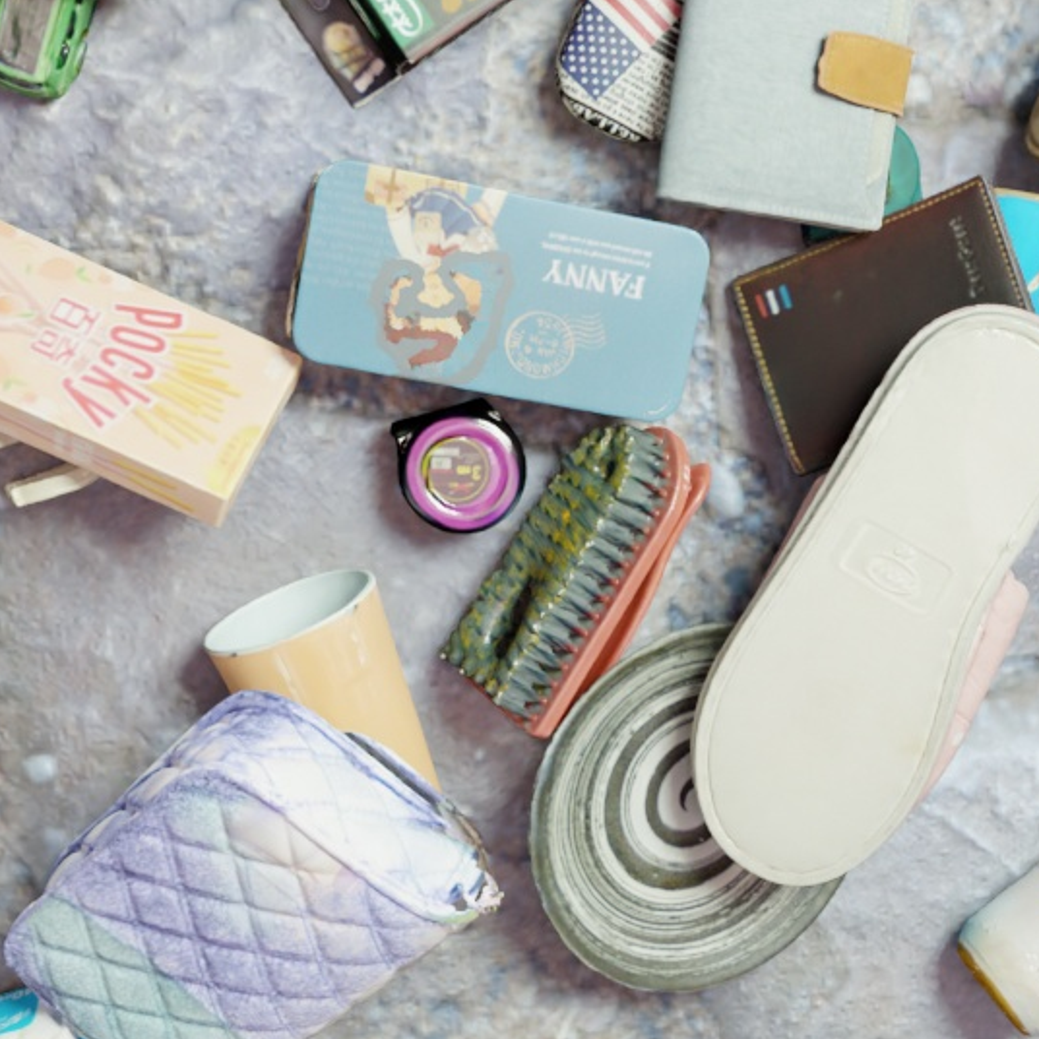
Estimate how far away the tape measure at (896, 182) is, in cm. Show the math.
Edge pixels: (911, 137), (807, 247)
True span across the line of sight ~ 6.7 cm
Span in the image = sqrt((911 - 807)**2 + (247 - 137)**2) = 151 px
Focal length ~ 1780 px
Distance = focal length * true span / span in the image = 1780 * 6.7 / 151 = 79.0 cm
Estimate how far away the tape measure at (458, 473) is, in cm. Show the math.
Edge pixels: (396, 463), (526, 463)
True span across the line of sight ~ 5.7 cm
Span in the image = 526 - 396 = 130 px
Distance = focal length * true span / span in the image = 1780 * 5.7 / 130 = 78.0 cm
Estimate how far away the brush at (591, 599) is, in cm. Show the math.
Edge pixels: (674, 432), (497, 706)
True span across the line of sight ~ 14.6 cm
Span in the image = sqrt((674 - 497)**2 + (706 - 432)**2) = 326 px
Distance = focal length * true span / span in the image = 1780 * 14.6 / 326 = 79.7 cm
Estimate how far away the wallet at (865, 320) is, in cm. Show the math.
Edge pixels: (761, 385), (1023, 276)
True span across the line of sight ~ 12.4 cm
Span in the image = sqrt((1023 - 761)**2 + (385 - 276)**2) = 284 px
Distance = focal length * true span / span in the image = 1780 * 12.4 / 284 = 77.7 cm
